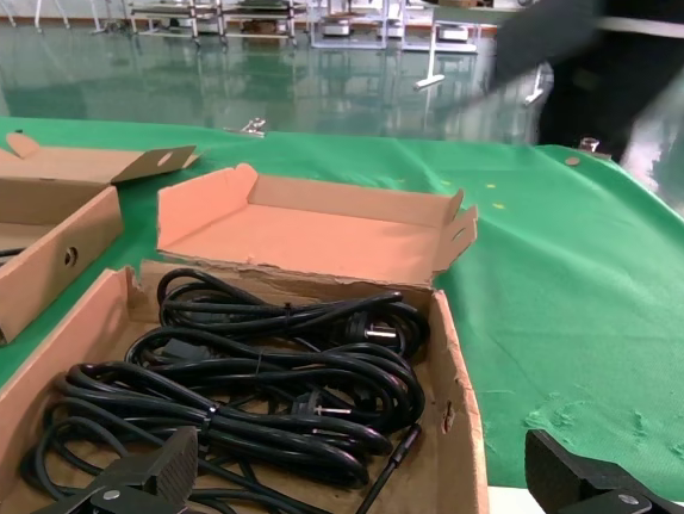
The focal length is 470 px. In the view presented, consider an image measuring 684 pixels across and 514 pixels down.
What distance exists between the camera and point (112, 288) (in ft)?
1.132

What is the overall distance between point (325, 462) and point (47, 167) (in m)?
0.576

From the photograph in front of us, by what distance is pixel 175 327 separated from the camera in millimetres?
322

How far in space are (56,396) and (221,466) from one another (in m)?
0.113

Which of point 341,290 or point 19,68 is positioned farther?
point 19,68

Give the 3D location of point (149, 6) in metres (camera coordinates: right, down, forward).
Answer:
(-1.827, -2.377, 4.367)

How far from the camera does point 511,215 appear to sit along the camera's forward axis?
0.522 meters

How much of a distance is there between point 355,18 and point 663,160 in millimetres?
2926

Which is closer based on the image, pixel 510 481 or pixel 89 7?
pixel 510 481

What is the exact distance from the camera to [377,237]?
466mm

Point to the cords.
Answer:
(262, 391)

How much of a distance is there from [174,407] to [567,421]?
0.799 ft

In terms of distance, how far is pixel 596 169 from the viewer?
616mm

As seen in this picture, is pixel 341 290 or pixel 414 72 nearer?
pixel 341 290

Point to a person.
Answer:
(630,32)

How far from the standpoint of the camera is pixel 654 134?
2.670 meters

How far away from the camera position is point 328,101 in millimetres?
3076

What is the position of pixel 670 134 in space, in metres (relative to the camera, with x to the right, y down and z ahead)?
(1.923, -0.719, 2.674)

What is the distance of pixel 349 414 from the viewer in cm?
28.2
